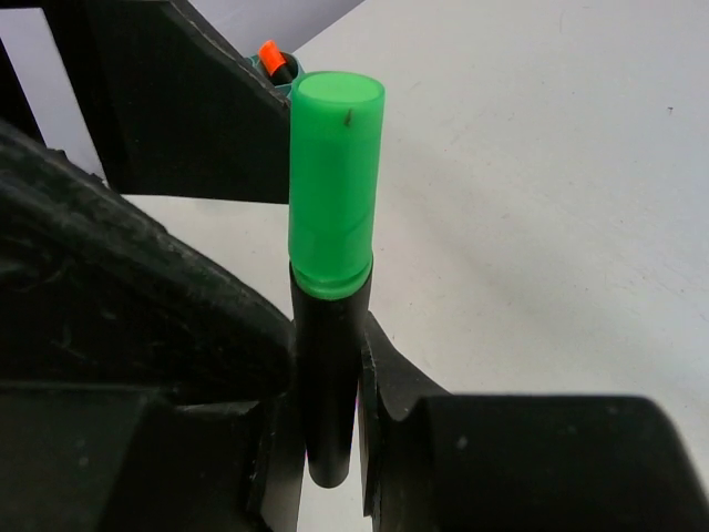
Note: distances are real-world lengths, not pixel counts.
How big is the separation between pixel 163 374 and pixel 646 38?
1.882ft

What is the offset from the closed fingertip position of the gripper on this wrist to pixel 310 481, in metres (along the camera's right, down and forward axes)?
(-0.028, 0.146, 0.187)

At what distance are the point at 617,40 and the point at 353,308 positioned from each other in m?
0.536

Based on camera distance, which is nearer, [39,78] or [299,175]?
[299,175]

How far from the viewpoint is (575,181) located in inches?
15.41

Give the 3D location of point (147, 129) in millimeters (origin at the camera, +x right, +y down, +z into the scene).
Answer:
(-60, -41, 124)

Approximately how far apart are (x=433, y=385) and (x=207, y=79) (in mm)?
95

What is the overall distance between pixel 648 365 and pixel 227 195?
1.000 feet

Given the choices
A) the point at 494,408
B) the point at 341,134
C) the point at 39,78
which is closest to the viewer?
the point at 494,408

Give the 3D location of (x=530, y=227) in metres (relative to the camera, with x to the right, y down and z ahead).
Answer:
(0.156, -0.040, 0.384)

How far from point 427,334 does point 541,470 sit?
13.42 inches

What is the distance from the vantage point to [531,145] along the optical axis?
0.430m

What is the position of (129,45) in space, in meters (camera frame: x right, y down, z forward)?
(-0.059, -0.059, 0.112)

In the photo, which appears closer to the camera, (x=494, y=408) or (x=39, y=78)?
(x=494, y=408)

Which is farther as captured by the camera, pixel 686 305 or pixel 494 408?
pixel 686 305

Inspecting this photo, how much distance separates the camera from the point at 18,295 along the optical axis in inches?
2.05

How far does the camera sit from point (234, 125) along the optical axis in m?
0.119

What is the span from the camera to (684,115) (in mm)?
386

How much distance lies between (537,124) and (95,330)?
47.3 cm

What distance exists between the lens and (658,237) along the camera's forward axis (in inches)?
13.33

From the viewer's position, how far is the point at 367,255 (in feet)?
0.269

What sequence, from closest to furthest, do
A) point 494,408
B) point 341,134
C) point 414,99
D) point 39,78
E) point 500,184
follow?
point 494,408 → point 341,134 → point 500,184 → point 414,99 → point 39,78

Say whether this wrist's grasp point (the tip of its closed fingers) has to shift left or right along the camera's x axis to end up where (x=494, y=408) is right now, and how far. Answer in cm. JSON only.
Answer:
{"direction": "right", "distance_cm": 1.7}

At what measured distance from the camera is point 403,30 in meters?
0.619

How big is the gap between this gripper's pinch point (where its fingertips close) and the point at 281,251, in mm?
338

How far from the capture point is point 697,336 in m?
0.295

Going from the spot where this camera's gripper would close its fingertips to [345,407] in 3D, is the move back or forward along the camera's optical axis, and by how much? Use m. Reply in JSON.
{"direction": "back", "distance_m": 0.041}
